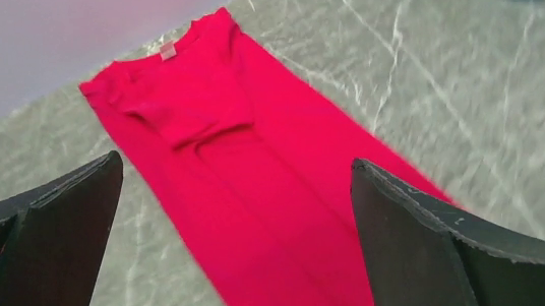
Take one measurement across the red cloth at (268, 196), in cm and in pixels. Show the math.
Physical size ≈ 25.6 cm
Opposite edges: (190, 250), (365, 130)
Size in pixels = √((365 − 190)² + (250 − 130)²) = 212 px
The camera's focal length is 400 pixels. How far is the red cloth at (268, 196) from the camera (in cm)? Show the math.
Distance = focal length × physical size / size in pixels = 400 × 25.6 / 212 = 48.3 cm
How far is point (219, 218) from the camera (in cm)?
45.9
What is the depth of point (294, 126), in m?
0.523
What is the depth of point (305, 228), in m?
0.434
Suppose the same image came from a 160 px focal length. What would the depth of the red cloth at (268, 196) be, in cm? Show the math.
Distance = focal length × physical size / size in pixels = 160 × 25.6 / 212 = 19.3 cm
